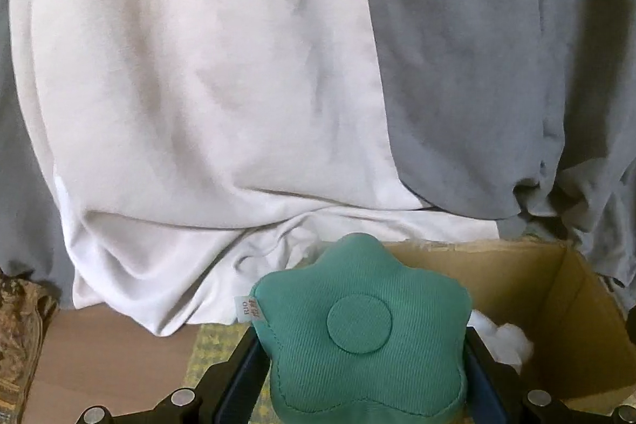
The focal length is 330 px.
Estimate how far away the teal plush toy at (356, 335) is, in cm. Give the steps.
Physical span ~ 6.6 cm
Opposite edges: (261, 343), (466, 327)
Apparent span = sqrt((466 - 261)**2 + (343 - 327)**2) = 206 px
Distance from the camera = focal length * physical span / apparent span = 330 * 6.6 / 206 = 10.6 cm
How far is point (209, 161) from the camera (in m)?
0.33
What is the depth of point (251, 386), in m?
0.09
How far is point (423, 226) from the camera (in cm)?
45.5
